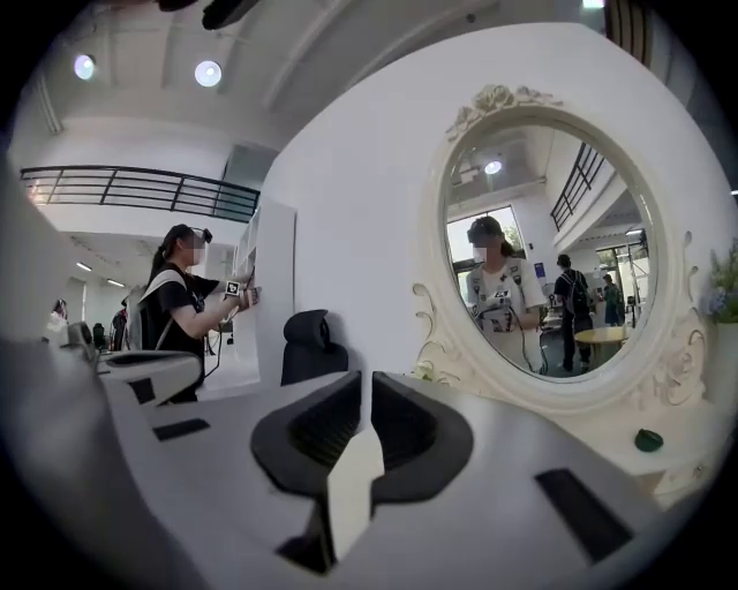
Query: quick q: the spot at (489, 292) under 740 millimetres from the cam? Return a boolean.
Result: True
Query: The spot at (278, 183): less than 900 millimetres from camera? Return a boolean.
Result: False
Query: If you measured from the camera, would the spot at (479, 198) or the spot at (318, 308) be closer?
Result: spot at (479, 198)
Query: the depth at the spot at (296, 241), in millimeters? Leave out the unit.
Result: 1135
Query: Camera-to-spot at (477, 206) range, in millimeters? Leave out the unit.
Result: 331
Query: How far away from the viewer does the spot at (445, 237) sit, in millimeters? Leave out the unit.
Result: 359
